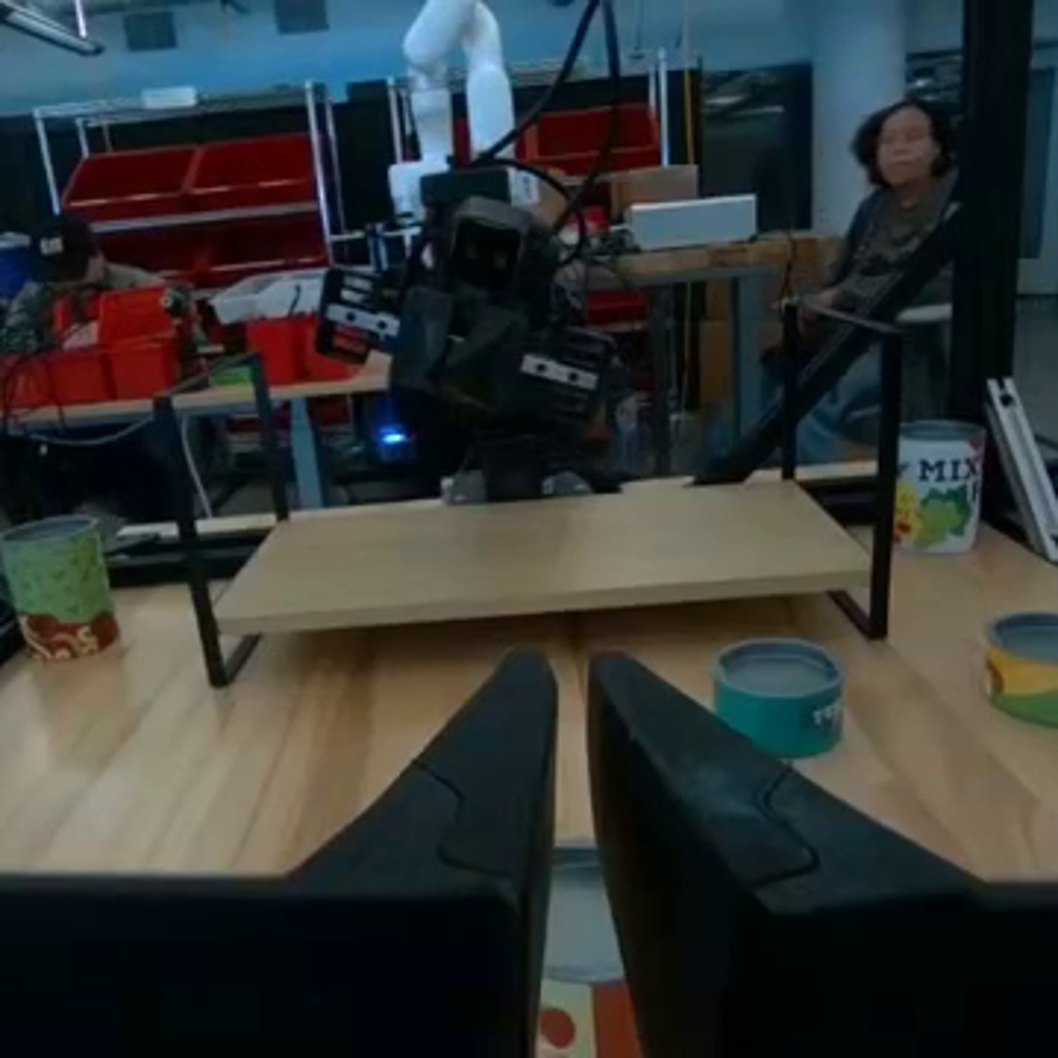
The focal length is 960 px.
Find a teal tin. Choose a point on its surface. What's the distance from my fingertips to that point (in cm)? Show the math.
Where the fingertips would meet: at (588, 704), depth ≈ 11.0 cm
Teal tin: at (777, 674), depth ≈ 47.9 cm
Forward = object depth − fingertip depth = 47.9 − 11.0 = 36.9 cm
Right of the fingertips ≈ 13.0 cm
Down from the fingertips ≈ 5.0 cm
Distance = √(forward² + right² + down²) = √(36.9² + 13.0² + 5.0²) = 39.4 cm
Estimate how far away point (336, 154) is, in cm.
417.4
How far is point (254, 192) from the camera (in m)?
4.158
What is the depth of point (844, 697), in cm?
49.9
